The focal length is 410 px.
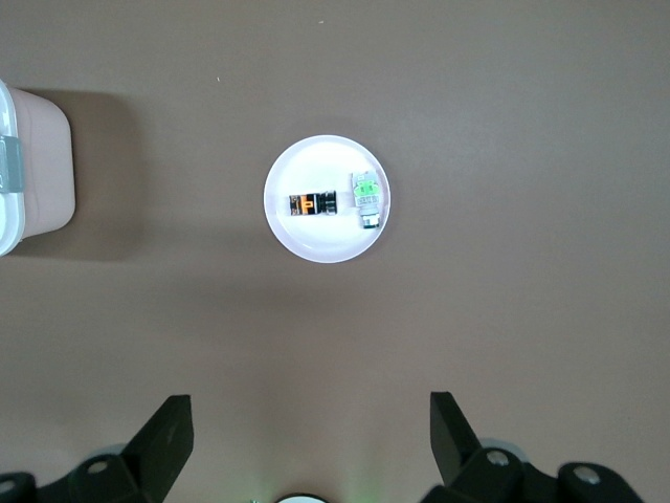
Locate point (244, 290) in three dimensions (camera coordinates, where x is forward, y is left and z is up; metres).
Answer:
(0.639, 0.147, -0.059)

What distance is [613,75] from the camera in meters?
0.548

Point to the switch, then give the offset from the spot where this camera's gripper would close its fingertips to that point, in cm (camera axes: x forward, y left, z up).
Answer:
[312,202], offset (40.8, 2.5, 13.1)

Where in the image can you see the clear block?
[367, 198]

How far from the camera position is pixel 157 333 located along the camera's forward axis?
2.174 ft

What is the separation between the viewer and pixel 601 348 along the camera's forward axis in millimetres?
616

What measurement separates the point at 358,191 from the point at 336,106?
12.7 cm

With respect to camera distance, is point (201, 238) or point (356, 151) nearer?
point (356, 151)

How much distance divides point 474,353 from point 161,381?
51.6 cm

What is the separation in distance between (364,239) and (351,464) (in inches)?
15.23

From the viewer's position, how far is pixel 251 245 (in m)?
0.625

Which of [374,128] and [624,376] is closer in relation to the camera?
[374,128]

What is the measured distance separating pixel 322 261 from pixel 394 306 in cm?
13.1

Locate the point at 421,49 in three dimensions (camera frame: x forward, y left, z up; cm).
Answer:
(55.8, -11.6, 28.2)

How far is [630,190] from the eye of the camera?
0.572 meters

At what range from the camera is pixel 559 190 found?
579 millimetres

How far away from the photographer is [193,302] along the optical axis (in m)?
0.649

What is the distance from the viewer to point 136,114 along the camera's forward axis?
0.601 meters

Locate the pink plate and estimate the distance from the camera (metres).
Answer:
[319,240], 0.613 metres

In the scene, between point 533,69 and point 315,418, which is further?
point 315,418
